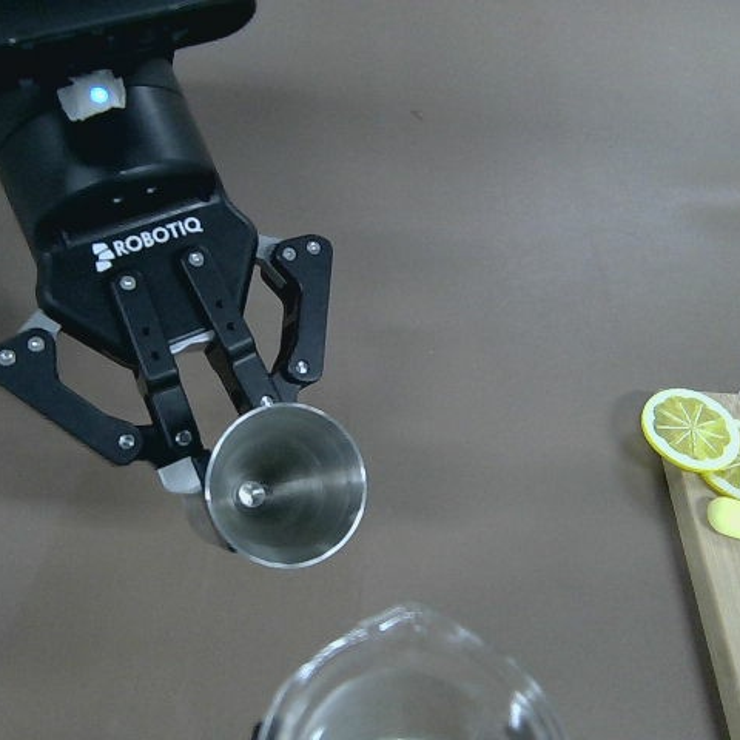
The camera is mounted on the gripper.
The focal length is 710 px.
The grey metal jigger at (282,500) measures 4.6cm across.
